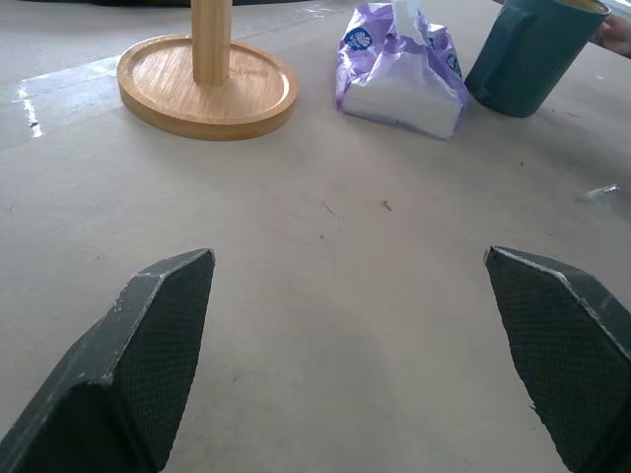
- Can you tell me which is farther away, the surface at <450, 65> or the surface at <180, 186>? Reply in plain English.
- Farther: the surface at <450, 65>
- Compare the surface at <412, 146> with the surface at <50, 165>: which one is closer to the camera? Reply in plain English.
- The surface at <50, 165> is closer.
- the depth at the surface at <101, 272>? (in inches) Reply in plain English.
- 6.3 inches, roughly.
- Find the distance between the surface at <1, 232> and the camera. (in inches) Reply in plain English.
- I'd say 6.4 inches.
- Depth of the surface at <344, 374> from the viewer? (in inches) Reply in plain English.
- I'd say 6.0 inches.
